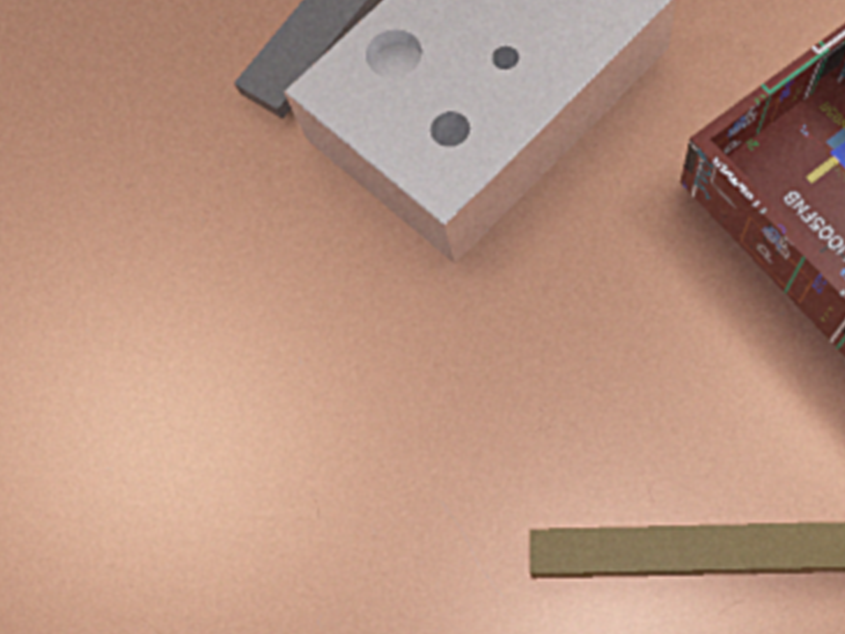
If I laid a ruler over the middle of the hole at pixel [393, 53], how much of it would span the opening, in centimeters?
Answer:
About 2 cm
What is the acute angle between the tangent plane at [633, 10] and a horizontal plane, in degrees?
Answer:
About 0°
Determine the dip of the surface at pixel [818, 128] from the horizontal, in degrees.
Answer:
About 0°
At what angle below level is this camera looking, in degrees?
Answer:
About 67°
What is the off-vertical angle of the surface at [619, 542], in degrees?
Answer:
About 90°
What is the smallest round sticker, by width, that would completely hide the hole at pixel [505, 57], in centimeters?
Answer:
About 1 cm
